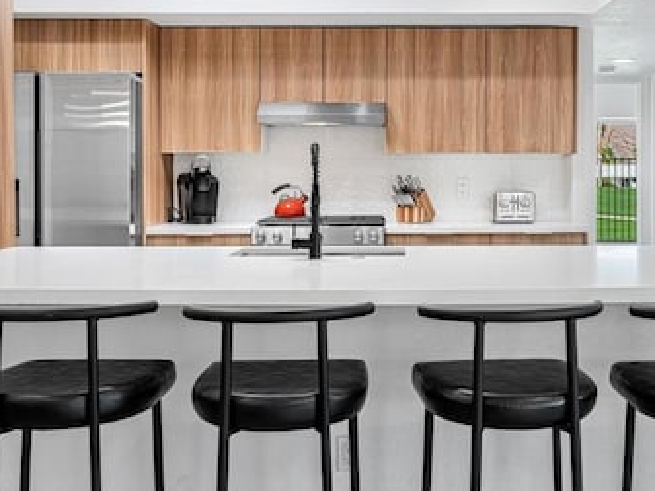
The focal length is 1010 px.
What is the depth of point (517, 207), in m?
6.52
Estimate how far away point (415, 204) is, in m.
6.49
